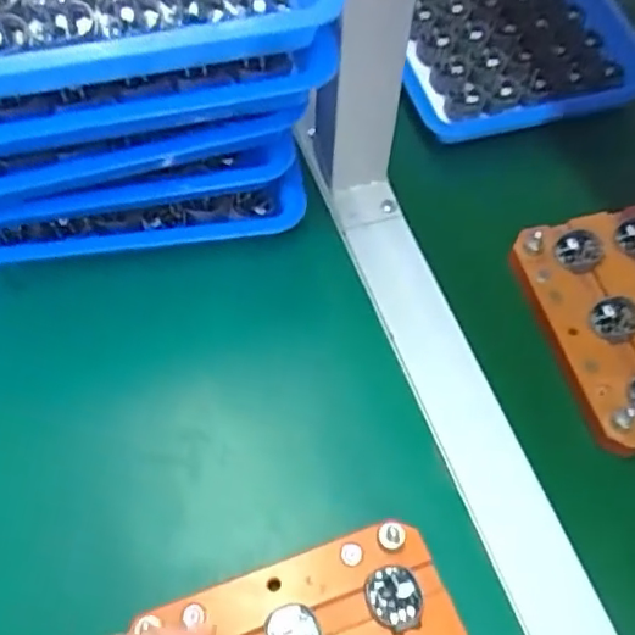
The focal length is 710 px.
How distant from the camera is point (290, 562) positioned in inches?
12.87

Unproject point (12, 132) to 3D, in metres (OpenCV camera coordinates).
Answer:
(-0.145, -0.085, 0.351)

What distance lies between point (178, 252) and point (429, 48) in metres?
0.259

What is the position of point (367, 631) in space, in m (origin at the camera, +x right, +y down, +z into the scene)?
(0.023, 0.144, 0.309)

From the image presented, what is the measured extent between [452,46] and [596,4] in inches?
4.48

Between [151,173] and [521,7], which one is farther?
[521,7]

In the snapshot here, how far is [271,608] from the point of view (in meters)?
0.317

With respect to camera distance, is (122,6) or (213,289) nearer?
(122,6)

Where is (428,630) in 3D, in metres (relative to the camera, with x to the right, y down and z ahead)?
(0.051, 0.143, 0.309)

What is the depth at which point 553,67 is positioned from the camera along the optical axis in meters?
0.540

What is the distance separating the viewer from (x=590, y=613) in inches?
13.00

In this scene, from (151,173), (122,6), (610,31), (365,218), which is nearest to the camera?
(122,6)

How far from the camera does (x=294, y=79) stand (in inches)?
13.76

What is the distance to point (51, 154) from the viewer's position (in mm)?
367

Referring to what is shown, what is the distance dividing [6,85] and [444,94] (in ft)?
1.032

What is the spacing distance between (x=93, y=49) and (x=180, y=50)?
36mm

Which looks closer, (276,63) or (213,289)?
(276,63)

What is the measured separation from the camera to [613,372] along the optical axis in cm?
40.1

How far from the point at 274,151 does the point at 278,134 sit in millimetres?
16

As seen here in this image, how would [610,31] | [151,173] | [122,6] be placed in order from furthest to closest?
[610,31]
[151,173]
[122,6]

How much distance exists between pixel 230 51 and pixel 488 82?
263 mm

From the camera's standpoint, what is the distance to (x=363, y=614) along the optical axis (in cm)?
31.4

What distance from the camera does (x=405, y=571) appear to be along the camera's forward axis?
32.2 cm
